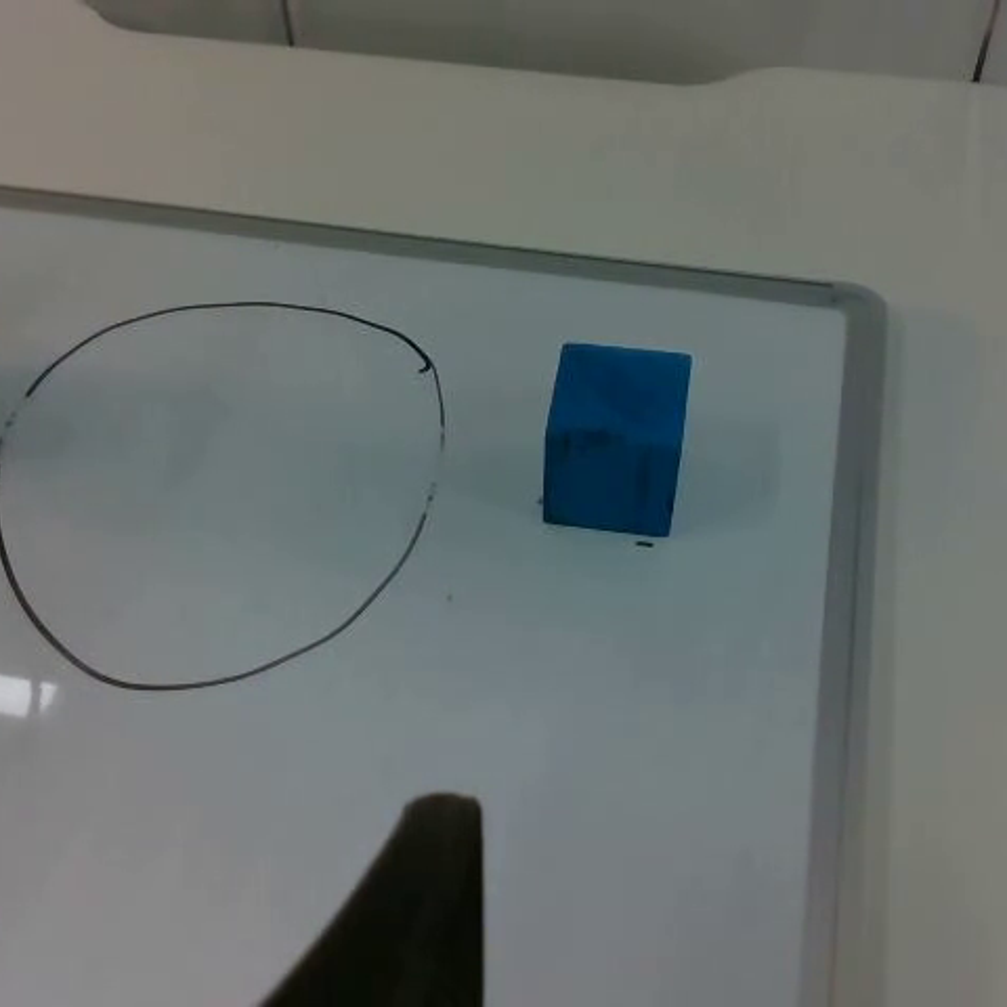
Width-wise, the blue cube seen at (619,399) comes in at 48 millimeters.
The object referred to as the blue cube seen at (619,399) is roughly 67 millimeters long.
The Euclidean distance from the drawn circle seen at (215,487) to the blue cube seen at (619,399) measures 165 millimeters.
